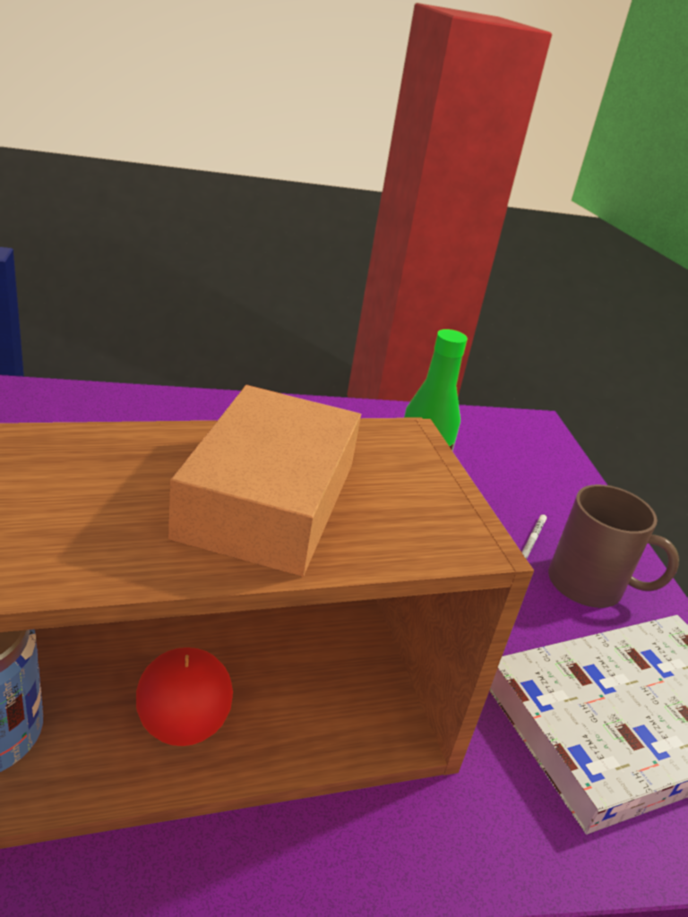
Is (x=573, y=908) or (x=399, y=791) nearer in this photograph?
(x=573, y=908)

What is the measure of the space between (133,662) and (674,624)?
518 mm

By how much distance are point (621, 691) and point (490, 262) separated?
149.9 cm

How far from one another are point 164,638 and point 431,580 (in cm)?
29.8

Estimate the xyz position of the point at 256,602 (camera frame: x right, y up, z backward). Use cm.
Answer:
(-5.1, -8.5, -45.6)

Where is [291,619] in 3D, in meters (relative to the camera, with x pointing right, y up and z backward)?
(-0.049, -0.150, -0.722)

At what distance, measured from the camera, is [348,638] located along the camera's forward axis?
712mm

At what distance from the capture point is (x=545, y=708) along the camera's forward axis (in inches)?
25.74

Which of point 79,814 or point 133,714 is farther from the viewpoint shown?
point 133,714

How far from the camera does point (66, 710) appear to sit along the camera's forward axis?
60.4 centimetres

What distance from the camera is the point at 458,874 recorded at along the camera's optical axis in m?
0.554

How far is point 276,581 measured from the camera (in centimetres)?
46.3

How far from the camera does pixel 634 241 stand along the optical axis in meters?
4.901

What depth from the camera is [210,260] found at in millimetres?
3495

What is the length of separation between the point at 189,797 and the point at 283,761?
0.075 metres

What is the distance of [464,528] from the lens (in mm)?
536

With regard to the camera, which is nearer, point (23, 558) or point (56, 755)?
point (23, 558)
